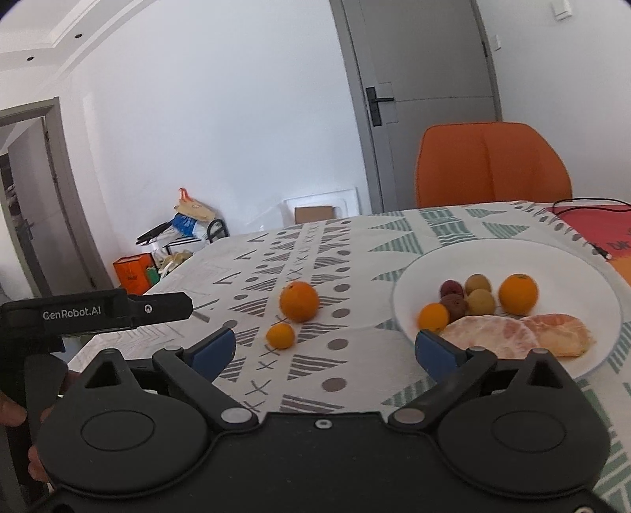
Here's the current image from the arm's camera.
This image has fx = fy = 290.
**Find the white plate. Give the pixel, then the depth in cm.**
<508, 252>, 26 centimetres

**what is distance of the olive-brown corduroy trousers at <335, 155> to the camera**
This photo doesn't show any olive-brown corduroy trousers.

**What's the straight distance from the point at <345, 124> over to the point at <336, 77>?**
Roughly 30 centimetres.

